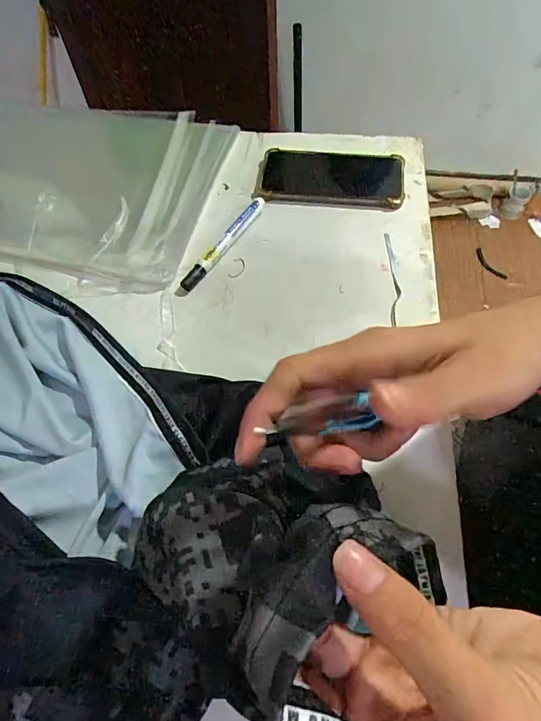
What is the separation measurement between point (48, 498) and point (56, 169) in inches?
22.42

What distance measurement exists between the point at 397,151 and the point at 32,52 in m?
0.46

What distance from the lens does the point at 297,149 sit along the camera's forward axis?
1.732ft

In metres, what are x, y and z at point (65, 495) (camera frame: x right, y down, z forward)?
(-0.159, 0.105, 0.341)

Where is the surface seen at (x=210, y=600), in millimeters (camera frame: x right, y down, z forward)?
(-28, 113, 207)

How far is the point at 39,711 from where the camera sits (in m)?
0.28

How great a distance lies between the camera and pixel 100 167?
68.6 centimetres

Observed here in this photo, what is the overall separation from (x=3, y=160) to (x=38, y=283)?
0.37 m

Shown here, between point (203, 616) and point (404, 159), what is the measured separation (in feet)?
1.68

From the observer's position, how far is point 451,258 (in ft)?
5.31

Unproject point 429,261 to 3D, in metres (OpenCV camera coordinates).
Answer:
(0.165, -0.103, 0.458)

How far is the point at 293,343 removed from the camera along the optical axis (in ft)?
1.36

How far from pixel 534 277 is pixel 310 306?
150.6 centimetres

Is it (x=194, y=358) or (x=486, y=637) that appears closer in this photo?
(x=486, y=637)

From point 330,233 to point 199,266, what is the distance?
148 millimetres

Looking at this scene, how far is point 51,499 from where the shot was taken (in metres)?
0.34

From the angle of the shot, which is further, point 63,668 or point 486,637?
point 63,668

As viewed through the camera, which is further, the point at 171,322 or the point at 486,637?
the point at 171,322

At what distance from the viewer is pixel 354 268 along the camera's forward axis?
0.46 meters

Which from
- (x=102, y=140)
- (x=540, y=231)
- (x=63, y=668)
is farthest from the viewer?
(x=540, y=231)

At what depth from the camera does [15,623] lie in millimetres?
291

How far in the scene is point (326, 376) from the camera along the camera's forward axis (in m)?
0.19

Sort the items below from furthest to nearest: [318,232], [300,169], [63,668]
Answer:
[300,169], [318,232], [63,668]
